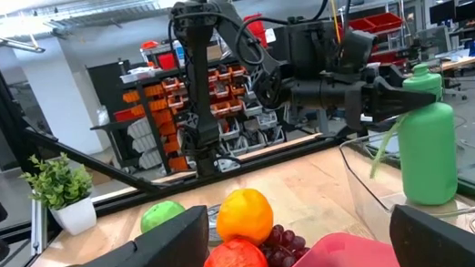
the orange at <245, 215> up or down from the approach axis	down
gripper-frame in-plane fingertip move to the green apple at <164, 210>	left: 0.178 m, down: 0.172 m
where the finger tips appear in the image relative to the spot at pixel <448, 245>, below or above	above
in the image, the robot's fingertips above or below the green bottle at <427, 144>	below
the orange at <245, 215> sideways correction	left: 0.040 m
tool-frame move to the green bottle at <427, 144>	right: 0.199 m, down: 0.055 m, forward: 0.285 m
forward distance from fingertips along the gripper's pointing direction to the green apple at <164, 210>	0.314 m
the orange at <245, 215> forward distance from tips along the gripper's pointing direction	0.207 m
